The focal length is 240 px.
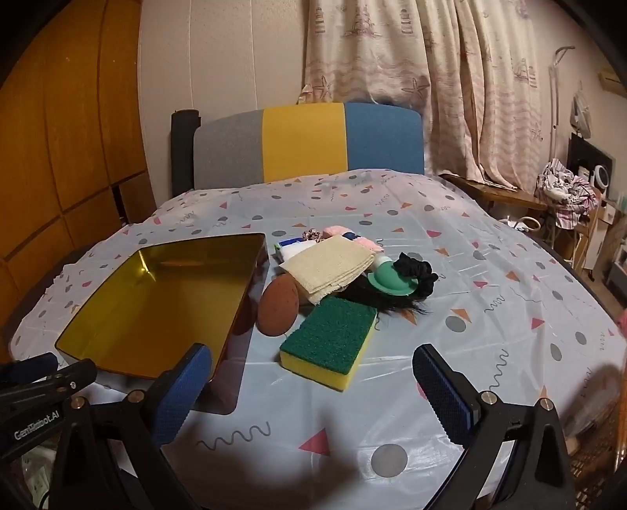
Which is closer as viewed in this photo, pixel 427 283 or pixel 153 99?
pixel 427 283

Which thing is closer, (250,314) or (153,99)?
(250,314)

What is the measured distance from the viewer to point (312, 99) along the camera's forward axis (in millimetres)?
1029

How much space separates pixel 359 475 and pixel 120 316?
39.3cm

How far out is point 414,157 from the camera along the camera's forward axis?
0.96 meters

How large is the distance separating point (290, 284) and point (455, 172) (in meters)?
1.21

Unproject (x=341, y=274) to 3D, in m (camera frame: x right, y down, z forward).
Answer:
(0.035, 0.001, 0.287)

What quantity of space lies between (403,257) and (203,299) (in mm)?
297

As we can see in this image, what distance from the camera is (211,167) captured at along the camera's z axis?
1.02m

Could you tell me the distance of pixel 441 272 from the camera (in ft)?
1.23

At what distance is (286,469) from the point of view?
0.476 feet

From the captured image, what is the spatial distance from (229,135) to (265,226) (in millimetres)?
751

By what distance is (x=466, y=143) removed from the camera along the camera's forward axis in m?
0.89

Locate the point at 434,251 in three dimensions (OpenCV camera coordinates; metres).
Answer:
(0.242, -0.044, 0.433)

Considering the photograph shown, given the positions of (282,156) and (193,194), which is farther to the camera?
(282,156)

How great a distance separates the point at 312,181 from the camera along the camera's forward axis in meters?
0.95

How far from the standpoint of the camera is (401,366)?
0.749 ft

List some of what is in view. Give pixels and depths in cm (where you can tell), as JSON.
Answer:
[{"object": "empty gold-lined tin box", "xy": [71, 341]}, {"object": "black scrunchie", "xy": [417, 275], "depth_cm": 30.6}, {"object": "folded cream cloth", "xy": [329, 267], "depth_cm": 29.7}, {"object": "curtain", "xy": [431, 79]}]
